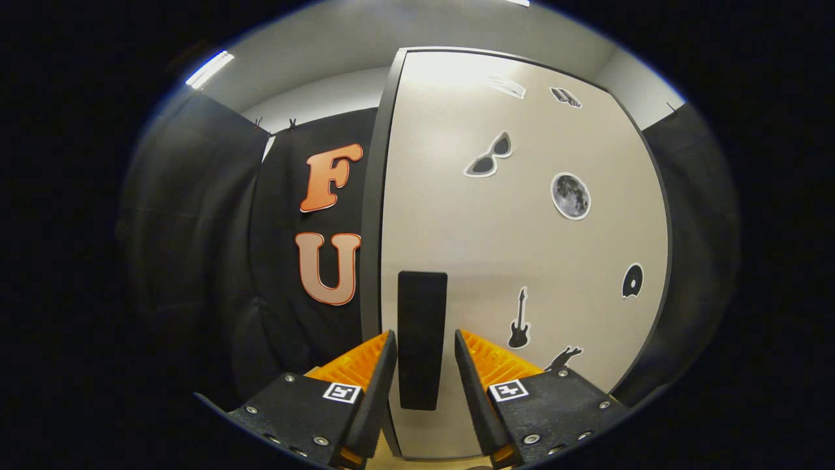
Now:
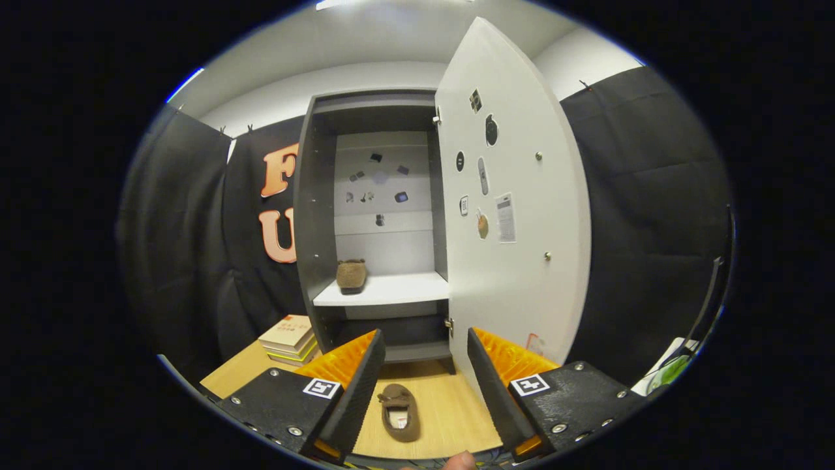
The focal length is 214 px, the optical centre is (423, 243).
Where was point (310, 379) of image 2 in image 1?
on the gripper
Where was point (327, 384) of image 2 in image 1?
on the gripper
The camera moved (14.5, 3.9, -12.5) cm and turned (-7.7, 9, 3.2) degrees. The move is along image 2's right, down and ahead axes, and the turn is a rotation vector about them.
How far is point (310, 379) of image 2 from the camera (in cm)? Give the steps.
In image 1: it moves with the camera, so can't triangulate
Depth ≈ 6.0 cm
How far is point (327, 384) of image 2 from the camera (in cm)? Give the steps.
In image 1: it moves with the camera, so can't triangulate
Depth ≈ 5.9 cm
